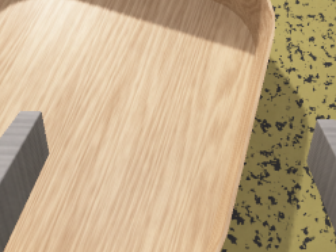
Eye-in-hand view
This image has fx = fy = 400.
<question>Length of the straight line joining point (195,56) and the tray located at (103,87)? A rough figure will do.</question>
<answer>Somewhere around 7 cm.</answer>
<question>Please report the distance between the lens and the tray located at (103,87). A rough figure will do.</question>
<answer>I'd say 29 cm.</answer>
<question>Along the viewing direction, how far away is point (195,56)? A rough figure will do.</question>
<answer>Approximately 30 cm.</answer>
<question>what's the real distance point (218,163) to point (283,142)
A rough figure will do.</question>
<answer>Straight line: 5 cm.</answer>
